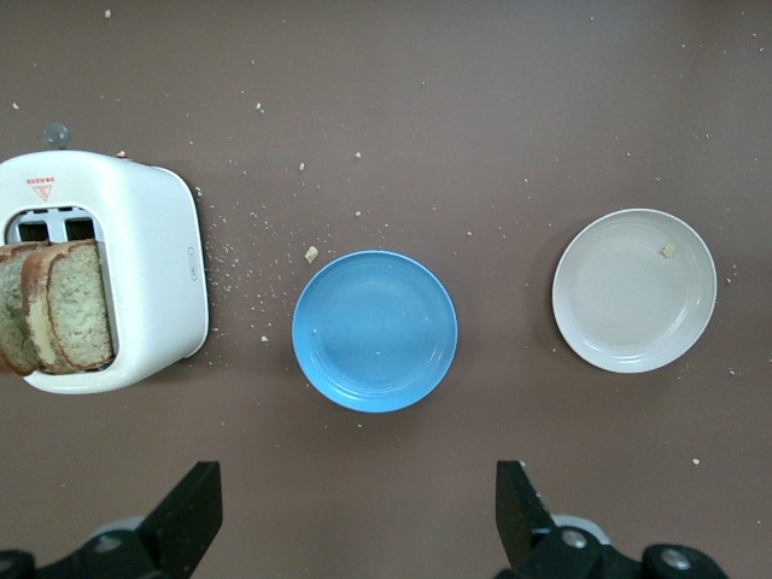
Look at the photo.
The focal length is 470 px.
Query: To move the white toaster farther from the frame's centre, would a right or left pan of the camera help? Format: JSON
Result: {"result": "right"}
Query: Which way, left or right, would I slide the gripper in a photo edit to move it away from the white toaster? Format: JSON
Result: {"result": "right"}
